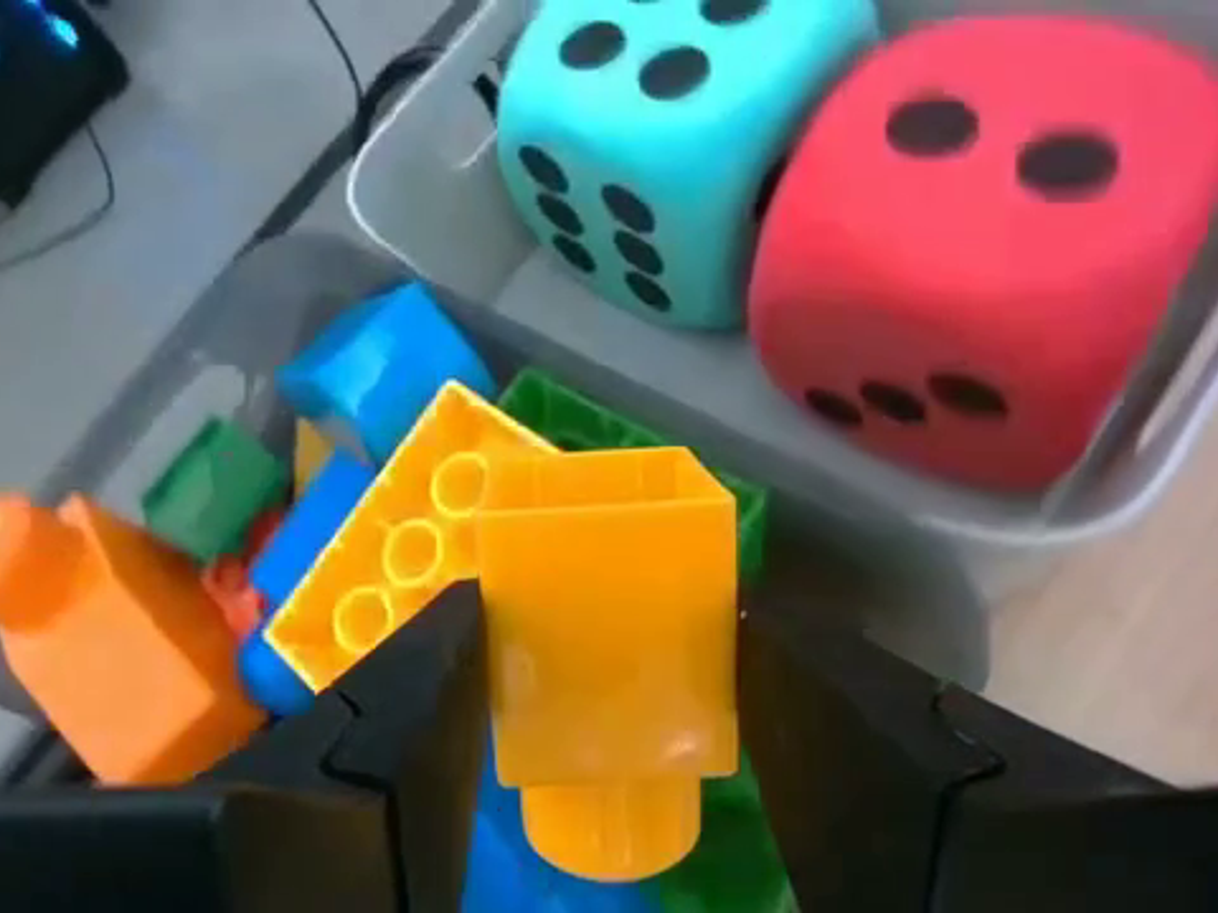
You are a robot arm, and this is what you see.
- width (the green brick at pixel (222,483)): 33 mm
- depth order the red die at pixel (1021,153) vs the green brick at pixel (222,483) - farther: The green brick
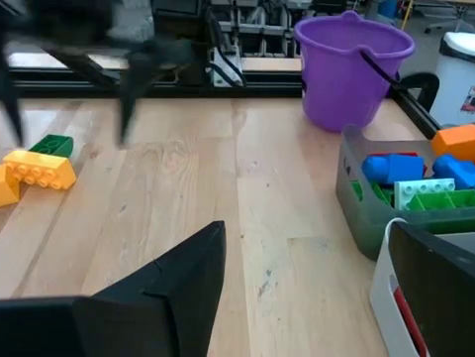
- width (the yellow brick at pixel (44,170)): 34 mm
